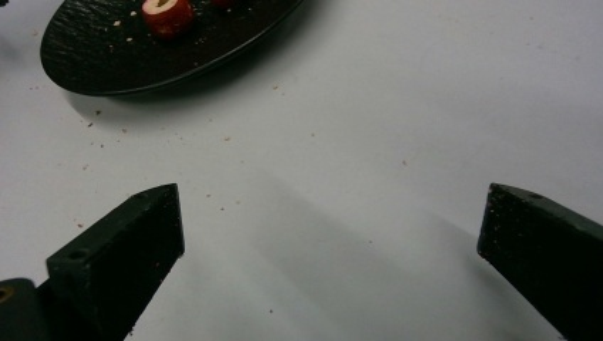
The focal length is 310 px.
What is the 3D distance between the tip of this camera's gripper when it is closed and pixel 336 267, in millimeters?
27

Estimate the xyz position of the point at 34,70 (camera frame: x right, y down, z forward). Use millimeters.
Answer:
(-209, -80, 242)

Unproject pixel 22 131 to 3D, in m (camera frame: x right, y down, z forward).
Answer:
(-0.184, -0.026, 0.203)

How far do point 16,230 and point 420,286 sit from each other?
0.20m

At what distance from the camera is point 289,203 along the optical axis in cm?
13.0

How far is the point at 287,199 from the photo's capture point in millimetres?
132

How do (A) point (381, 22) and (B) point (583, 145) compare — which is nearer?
(B) point (583, 145)

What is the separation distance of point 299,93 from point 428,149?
7.2cm

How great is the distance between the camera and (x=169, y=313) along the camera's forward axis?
11.8cm

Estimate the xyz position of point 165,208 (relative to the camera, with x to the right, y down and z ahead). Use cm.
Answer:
(-3.5, 1.0, 8.0)

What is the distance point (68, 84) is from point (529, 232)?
22.6cm

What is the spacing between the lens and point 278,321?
0.353 ft

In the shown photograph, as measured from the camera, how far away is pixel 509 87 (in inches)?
5.33

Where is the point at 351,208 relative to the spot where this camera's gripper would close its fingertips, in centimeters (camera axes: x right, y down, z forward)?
(1.2, 0.7, 1.1)

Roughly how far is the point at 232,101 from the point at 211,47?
35 mm

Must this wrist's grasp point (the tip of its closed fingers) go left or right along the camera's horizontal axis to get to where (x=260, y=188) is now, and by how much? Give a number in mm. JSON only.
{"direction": "left", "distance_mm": 26}

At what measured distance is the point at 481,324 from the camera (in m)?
0.09

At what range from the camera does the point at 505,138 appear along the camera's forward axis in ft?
0.41

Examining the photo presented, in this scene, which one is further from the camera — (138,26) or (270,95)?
(138,26)

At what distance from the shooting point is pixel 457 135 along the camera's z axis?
0.13m

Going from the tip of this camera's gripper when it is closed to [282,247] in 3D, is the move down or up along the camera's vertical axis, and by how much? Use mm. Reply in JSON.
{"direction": "down", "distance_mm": 22}

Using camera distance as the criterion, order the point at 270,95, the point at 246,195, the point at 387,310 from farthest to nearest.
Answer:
the point at 270,95 > the point at 246,195 > the point at 387,310

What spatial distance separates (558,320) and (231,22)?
0.20 metres

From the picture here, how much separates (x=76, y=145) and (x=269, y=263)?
0.480 feet

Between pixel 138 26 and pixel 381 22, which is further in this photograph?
pixel 138 26

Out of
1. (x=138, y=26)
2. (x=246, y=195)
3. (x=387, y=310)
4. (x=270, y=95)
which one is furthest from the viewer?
(x=138, y=26)

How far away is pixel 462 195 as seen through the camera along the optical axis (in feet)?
0.38
